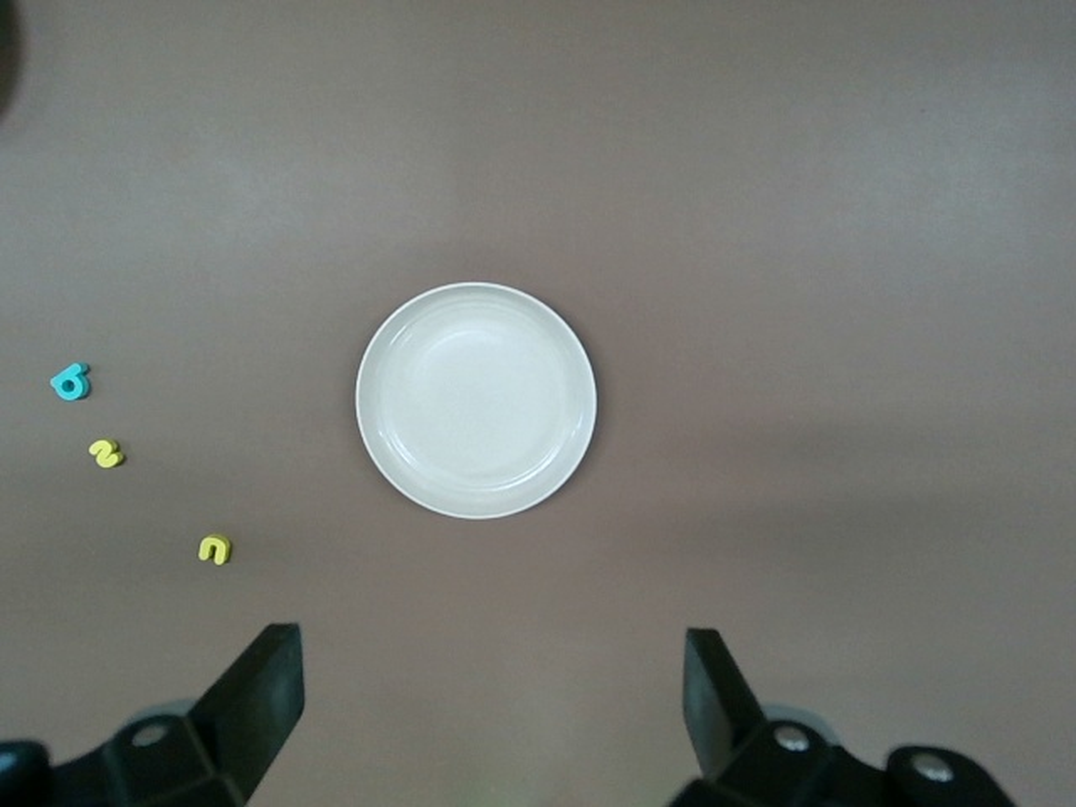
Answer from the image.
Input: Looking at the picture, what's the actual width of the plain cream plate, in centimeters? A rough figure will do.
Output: Somewhere near 20 centimeters.
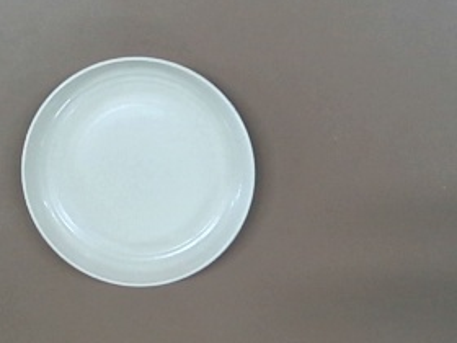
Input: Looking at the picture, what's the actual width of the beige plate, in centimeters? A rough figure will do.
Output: Somewhere near 20 centimeters.
